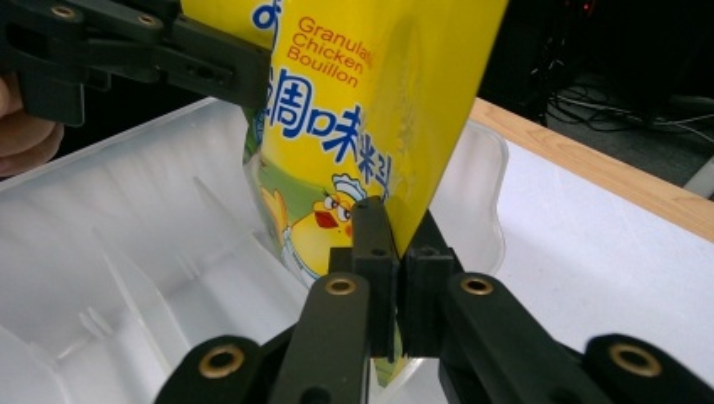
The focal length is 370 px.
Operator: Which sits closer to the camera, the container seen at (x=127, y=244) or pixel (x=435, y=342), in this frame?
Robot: Pixel (x=435, y=342)
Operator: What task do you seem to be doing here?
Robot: Handling a seasoning bag at a plastic tray
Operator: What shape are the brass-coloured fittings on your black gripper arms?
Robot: They are round rings with a hole in the middle.
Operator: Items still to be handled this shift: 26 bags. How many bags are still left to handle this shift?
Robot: 26 bags
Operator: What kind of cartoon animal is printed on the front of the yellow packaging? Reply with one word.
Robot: Chicken
